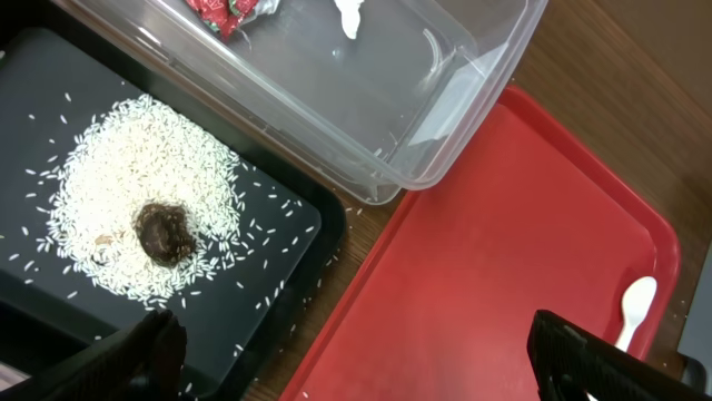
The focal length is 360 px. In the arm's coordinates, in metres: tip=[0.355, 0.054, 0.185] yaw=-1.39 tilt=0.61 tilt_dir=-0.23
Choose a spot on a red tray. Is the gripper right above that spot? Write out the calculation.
Red tray: at (532, 235)
Going straight down, the gripper lands at: (288, 266)
Gap right in the picture ≈ 0.230 m
Gap up in the picture ≈ 0.027 m
Picture right, in the arm's axes = (cos(yaw), sin(yaw)) = (cos(-1.39), sin(-1.39)) = (0.180, -0.984)
Picture up, in the arm's axes = (-sin(yaw), cos(yaw)) = (0.984, 0.180)
Move = gap right × picture right + gap up × picture up = 0.230 × (0.180, -0.984) + 0.027 × (0.984, 0.180) = (0.068, -0.221) m
Target = tip + move = (0.355, 0.054) + (0.068, -0.221) = (0.423, -0.167) m
Length of the move = √(0.068² + (-0.221)²) = 0.231 m
Lined up (within 0.02 m)? 0.231 ≥ 0.02, so no
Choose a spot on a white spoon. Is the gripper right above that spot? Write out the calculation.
White spoon: at (639, 295)
Going straight down, the gripper lands at: (288, 266)
Gap right in the picture ≈ 0.353 m
Gap up in the picture ≈ -0.033 m
Picture right, in the arm's axes = (cos(yaw), sin(yaw)) = (cos(-1.39), sin(-1.39)) = (0.180, -0.984)
Picture up, in the arm's axes = (-sin(yaw), cos(yaw)) = (0.984, 0.180)
Move = gap right × picture right + gap up × picture up = 0.353 × (0.180, -0.984) + (-0.033) × (0.984, 0.180) = (0.031, -0.353) m
Target = tip + move = (0.355, 0.054) + (0.031, -0.353) = (0.386, -0.299) m
Length of the move = √(0.031² + (-0.353)²) = 0.354 m
Lined up (within 0.02 m)? 0.354 ≥ 0.02, so no
